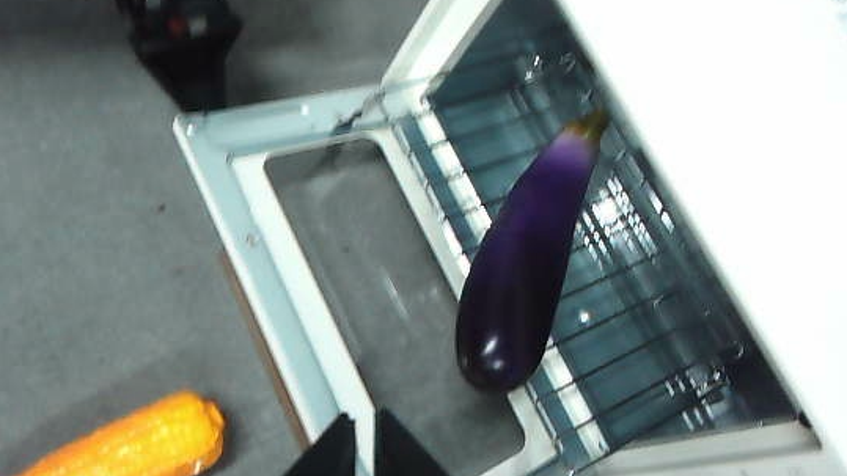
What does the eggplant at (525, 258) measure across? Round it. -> About 5 cm
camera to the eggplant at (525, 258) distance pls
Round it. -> About 38 cm
